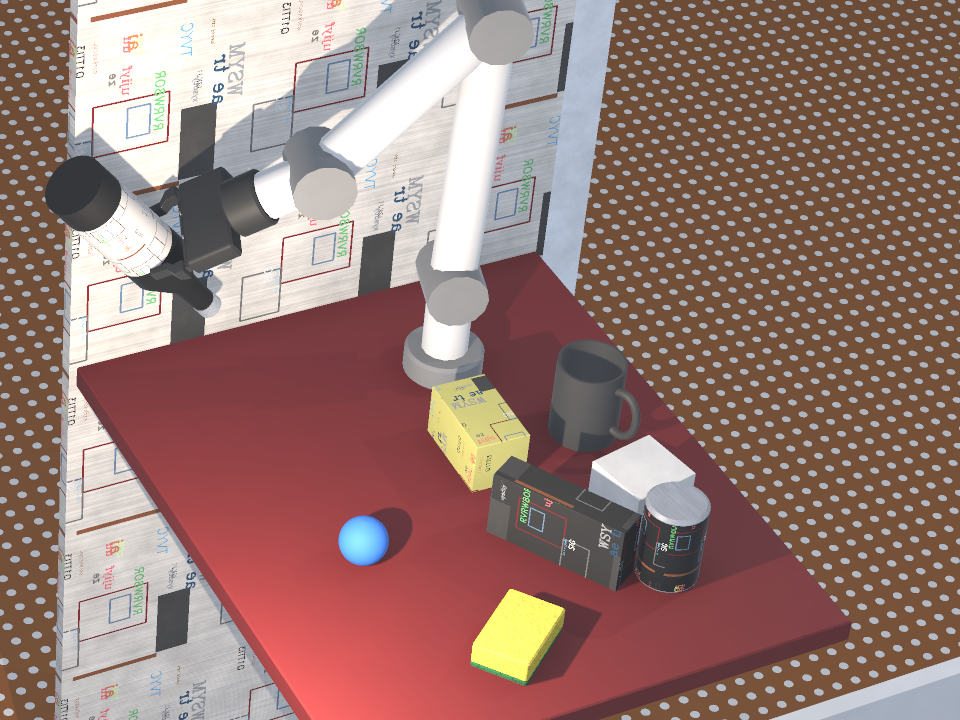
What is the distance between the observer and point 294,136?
3884 millimetres

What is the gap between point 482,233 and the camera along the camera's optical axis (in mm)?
4014

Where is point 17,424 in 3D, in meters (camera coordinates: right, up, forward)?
(-0.719, -0.100, 5.321)

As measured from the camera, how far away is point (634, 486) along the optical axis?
12.819 feet

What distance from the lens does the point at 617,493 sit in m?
3.919

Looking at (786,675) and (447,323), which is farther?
(786,675)

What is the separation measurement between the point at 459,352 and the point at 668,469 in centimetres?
32.8

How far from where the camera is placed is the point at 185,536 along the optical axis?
389.2 centimetres

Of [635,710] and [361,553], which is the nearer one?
[361,553]

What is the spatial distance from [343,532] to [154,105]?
53.4 centimetres

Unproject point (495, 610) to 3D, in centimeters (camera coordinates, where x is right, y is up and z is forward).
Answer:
(1.7, -27.7, 378.6)

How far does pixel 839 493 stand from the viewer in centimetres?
537.8

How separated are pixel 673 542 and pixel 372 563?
1.113 feet

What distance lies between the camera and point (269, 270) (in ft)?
13.613

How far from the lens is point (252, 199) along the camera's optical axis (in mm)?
3870

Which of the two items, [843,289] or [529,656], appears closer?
[529,656]

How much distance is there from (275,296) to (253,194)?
32.9 centimetres
